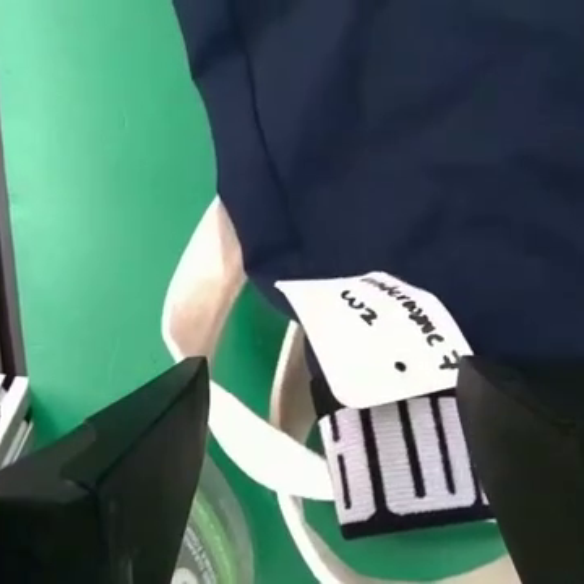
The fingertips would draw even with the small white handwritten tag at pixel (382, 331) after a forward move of 1 cm.
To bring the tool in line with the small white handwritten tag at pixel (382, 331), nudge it right.
